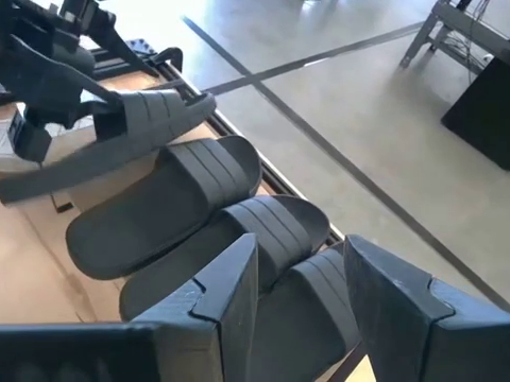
left/right distance from the fingertips to the grey slide at [156, 117]
13.8 centimetres to the left
After a 10 centimetres push forward along its pointing axis, is the end effector still shy of the black slide at [206, 175]?
Yep
Where does the black slide at [206, 175] sit laterally compared with the fingertips?
8.8 centimetres to the left
